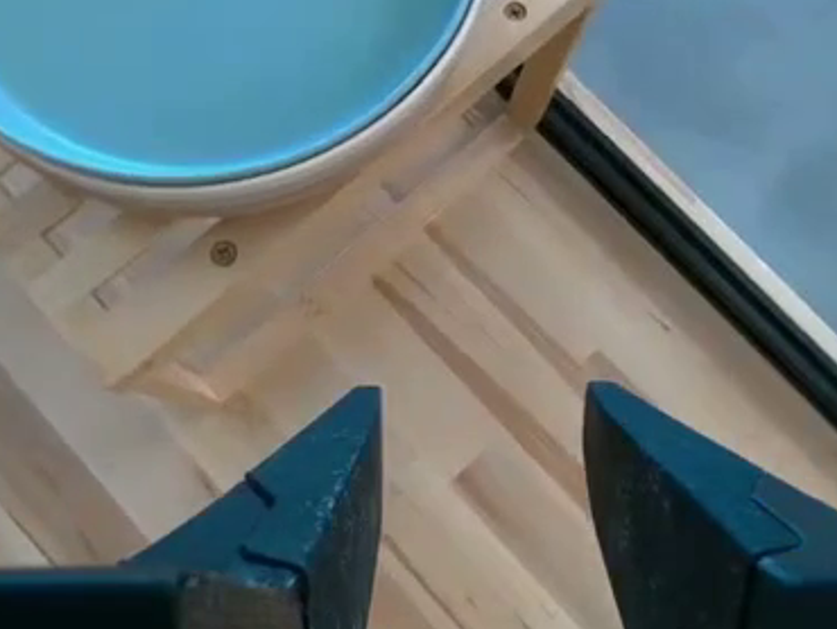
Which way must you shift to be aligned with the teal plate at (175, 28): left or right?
Confirmed: left.
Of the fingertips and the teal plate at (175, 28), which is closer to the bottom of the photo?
The fingertips are closer to the bottom edge than the teal plate at (175, 28).
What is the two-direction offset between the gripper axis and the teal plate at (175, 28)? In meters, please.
Go 0.091 meters to the left and 0.052 meters up.
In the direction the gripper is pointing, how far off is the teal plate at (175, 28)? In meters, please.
Close to 0.158 meters.
